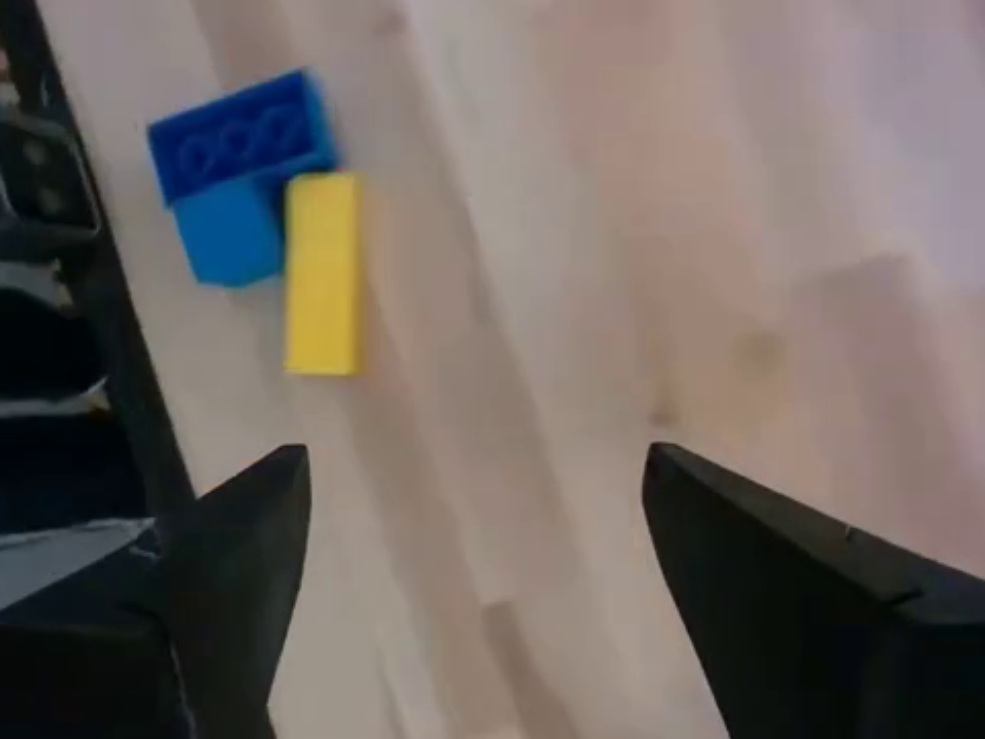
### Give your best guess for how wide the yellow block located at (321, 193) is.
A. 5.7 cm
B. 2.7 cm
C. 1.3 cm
B.

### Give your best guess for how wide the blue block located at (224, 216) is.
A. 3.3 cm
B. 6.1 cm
A.

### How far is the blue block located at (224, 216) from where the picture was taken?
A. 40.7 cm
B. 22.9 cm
B.

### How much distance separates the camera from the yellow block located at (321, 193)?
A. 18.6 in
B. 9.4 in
B.

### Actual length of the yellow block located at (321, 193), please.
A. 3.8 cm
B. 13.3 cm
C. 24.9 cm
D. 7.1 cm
D.

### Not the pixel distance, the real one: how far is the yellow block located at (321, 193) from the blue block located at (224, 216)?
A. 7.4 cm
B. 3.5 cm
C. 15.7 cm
B.

